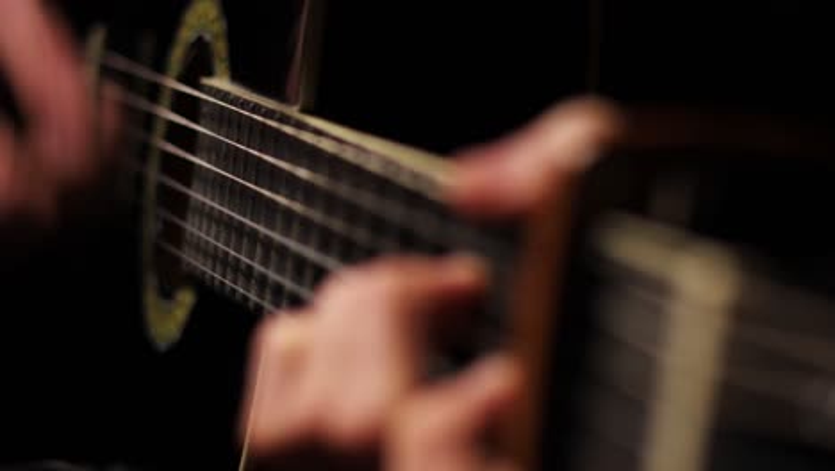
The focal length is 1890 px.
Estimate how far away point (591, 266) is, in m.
0.405
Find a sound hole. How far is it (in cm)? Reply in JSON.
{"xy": [179, 170], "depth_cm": 69.0}
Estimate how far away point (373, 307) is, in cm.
44.4
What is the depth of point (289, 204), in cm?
54.3
